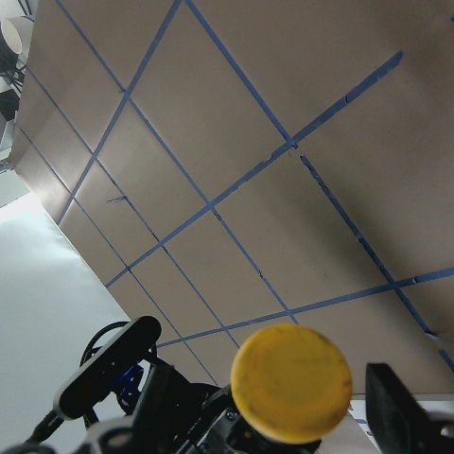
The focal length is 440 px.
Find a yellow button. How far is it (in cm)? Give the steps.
Pixel: (289, 375)
Edges: (247, 340), (334, 426)
Span in the image = √((334 - 247)² + (426 - 340)²) = 122 px
True span ≈ 3.8 cm
Distance from the camera = focal length × true span / span in the image = 440 × 3.8 / 122 = 13.7 cm
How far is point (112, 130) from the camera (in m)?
0.85
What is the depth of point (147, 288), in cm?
115.1
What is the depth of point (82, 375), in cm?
29.3
